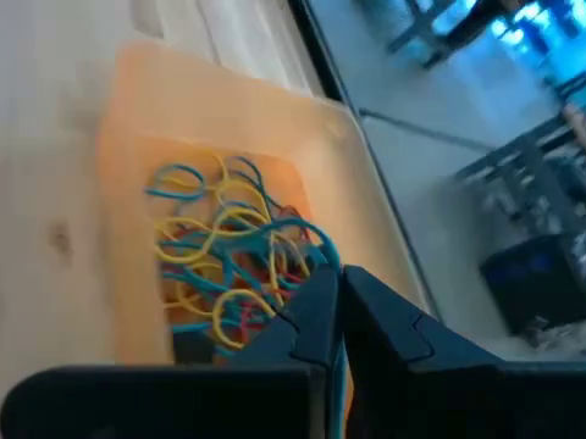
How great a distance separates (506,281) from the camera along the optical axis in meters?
2.351

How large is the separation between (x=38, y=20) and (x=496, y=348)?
2523 millimetres

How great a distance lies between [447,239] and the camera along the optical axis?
2412 mm

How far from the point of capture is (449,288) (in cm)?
217.4

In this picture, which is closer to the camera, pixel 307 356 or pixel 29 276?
pixel 307 356

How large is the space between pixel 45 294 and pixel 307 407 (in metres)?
0.196

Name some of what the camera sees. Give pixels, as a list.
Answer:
- bluish strand (342, 373)

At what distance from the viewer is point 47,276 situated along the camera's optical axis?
19.4cm

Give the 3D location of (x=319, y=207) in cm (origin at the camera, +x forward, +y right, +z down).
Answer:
(34.0, 2.3, -1.0)

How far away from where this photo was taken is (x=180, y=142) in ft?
0.915

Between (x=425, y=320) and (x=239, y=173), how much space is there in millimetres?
238

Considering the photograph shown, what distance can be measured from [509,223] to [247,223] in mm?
3121

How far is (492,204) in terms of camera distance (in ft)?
9.931

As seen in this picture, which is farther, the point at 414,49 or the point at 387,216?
the point at 414,49

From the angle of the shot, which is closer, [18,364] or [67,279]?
[18,364]

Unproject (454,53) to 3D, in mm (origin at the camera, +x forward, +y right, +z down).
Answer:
(3906, 1623, -1671)

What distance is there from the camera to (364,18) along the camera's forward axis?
3130 mm

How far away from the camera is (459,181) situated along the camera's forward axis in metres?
2.934
